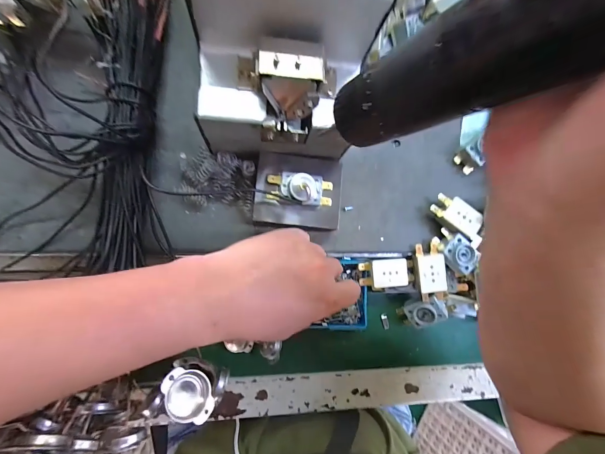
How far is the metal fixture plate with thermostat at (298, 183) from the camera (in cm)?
27.7
